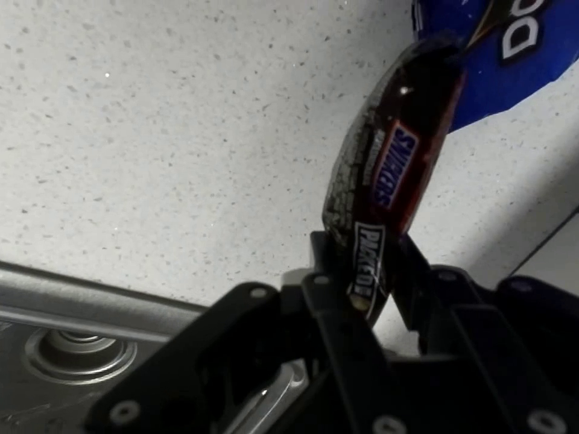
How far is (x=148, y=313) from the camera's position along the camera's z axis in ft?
0.953

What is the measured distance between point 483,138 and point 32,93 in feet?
0.818

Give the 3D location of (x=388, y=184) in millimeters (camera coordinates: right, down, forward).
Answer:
(28, -9, 128)

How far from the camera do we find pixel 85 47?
186 mm

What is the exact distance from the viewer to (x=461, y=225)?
32.5 centimetres

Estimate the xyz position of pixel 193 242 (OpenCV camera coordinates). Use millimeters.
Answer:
(-58, 15, 266)

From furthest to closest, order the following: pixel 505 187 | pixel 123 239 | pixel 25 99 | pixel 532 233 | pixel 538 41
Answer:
1. pixel 532 233
2. pixel 505 187
3. pixel 123 239
4. pixel 538 41
5. pixel 25 99

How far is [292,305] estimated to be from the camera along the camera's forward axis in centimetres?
12.5

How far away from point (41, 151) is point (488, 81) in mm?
225

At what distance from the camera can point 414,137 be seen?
0.397ft

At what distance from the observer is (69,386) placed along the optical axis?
450 mm

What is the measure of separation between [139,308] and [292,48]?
0.187 metres

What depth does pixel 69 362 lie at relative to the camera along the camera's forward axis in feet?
1.423

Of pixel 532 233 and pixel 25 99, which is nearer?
pixel 25 99

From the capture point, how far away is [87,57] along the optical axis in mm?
189

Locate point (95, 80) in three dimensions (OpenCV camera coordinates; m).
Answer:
(-0.087, -0.061, 0.195)

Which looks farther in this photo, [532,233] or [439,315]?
[532,233]

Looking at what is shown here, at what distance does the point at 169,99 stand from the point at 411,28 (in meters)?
0.124

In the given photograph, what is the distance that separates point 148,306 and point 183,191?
0.298ft

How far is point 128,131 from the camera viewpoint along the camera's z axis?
0.214 meters

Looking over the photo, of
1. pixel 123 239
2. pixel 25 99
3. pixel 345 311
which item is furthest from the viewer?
pixel 123 239

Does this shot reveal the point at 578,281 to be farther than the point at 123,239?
Yes

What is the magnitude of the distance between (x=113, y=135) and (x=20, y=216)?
0.220 feet
